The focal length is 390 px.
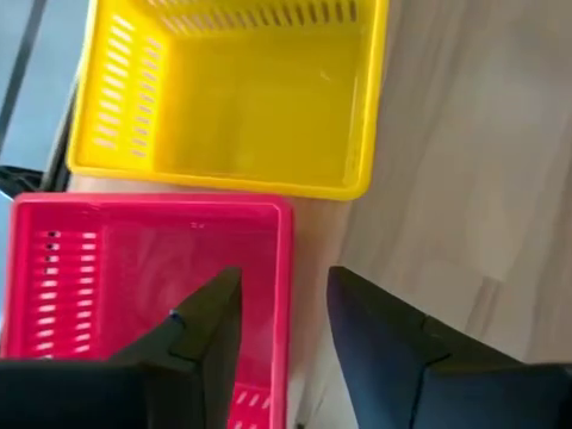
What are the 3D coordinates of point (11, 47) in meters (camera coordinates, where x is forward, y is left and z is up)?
(1.579, 1.192, 0.728)

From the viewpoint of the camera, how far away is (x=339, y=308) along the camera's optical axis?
0.094m

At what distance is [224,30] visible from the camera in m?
0.251

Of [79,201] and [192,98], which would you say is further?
[192,98]

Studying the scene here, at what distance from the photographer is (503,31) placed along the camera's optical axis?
240 mm

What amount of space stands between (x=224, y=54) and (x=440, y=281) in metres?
0.201

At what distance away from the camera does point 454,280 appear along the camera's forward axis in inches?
9.30

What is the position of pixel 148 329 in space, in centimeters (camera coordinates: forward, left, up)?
(26.1, 9.6, -8.0)

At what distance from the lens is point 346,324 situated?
0.090 meters

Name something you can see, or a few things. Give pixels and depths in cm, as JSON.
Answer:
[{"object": "red basket", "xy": [148, 299], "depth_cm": 26.1}, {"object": "yellow basket", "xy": [231, 95], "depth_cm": 25.6}]

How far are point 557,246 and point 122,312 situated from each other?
27.4 cm

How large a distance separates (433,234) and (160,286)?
0.593 feet

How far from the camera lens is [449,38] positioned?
0.248 metres

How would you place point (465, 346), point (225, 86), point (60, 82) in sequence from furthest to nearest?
point (60, 82), point (225, 86), point (465, 346)

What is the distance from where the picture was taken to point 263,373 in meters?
0.241

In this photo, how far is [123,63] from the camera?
22.6cm

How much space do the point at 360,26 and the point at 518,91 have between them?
0.100m

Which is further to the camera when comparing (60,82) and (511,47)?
(60,82)
